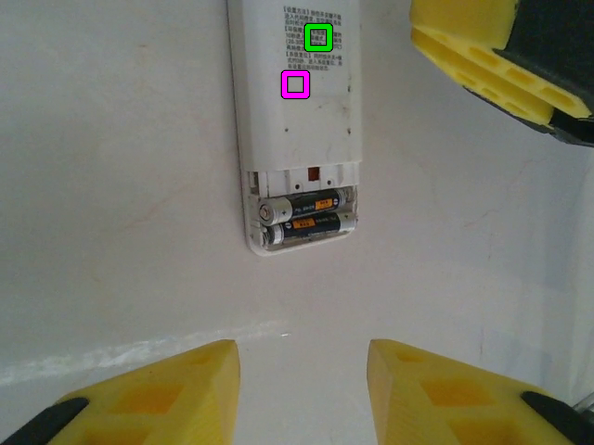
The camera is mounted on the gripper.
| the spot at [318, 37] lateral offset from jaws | Right by 0.2 inches. |
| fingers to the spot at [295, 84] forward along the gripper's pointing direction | 2.9 inches. |
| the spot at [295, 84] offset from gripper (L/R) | Left by 0.1 inches. |
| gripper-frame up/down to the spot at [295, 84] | Up by 2.3 inches. |
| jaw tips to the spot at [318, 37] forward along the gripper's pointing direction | 3.3 inches. |
